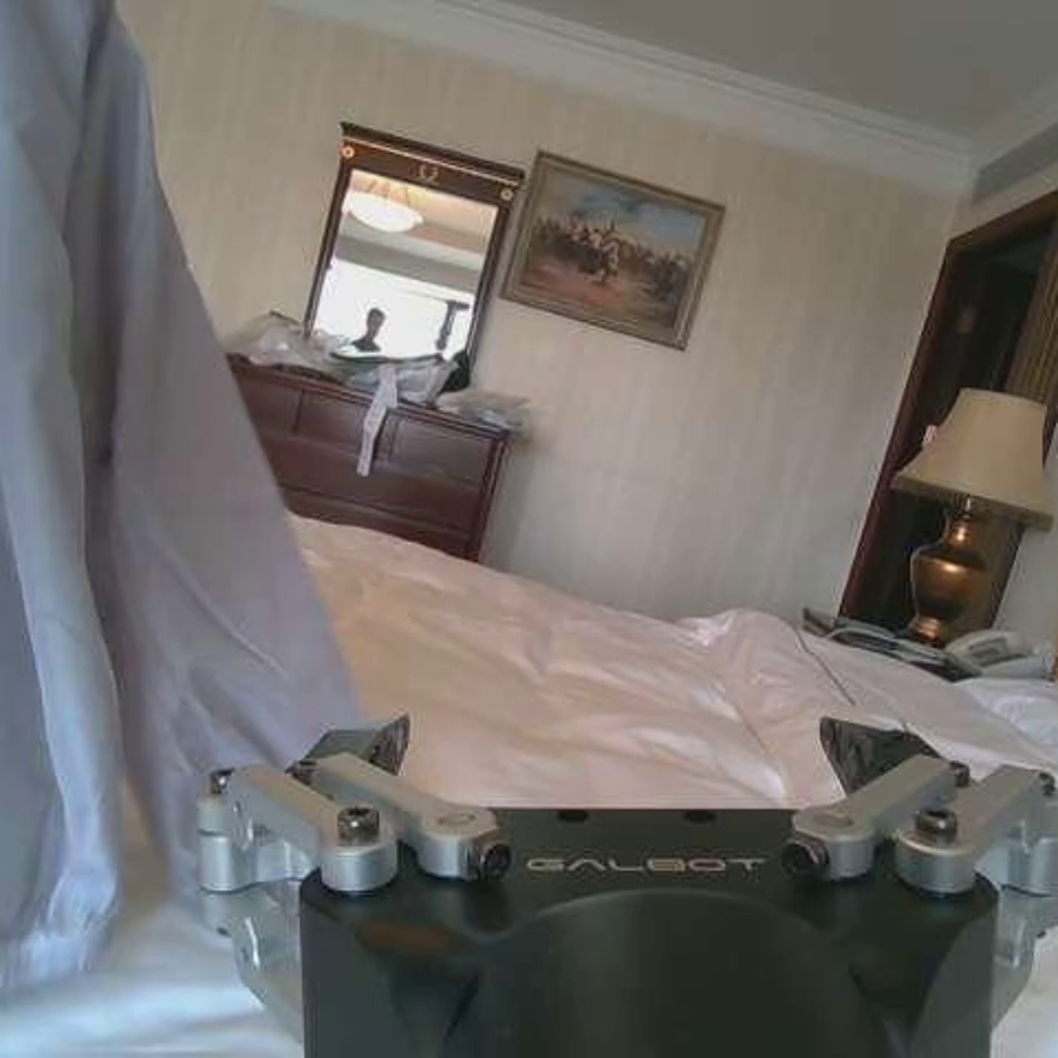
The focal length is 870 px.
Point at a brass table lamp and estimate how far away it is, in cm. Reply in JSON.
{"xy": [984, 463], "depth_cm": 231.0}
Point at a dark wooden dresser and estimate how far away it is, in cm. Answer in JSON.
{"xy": [430, 486], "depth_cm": 322.3}
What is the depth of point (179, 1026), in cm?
40.0
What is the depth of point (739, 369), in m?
3.709
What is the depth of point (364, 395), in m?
3.169
